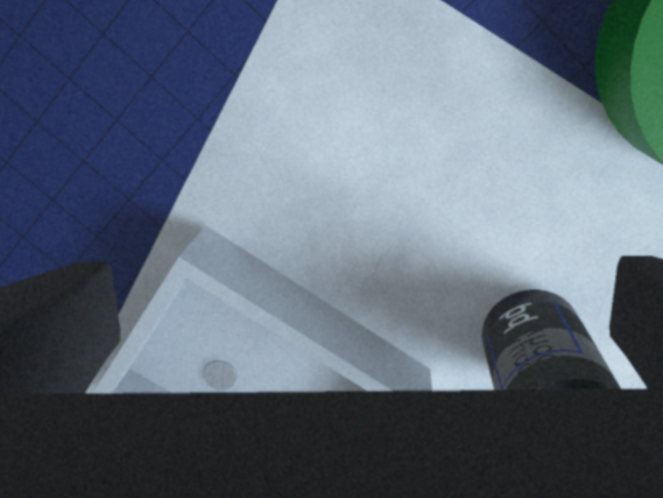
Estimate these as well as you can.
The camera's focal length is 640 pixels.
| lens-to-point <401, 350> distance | 35.9 centimetres |
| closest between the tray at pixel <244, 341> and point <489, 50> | point <489, 50> |
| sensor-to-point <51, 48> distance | 31.6 centimetres |
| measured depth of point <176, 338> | 36.6 centimetres |
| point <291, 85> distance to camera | 31.1 centimetres |
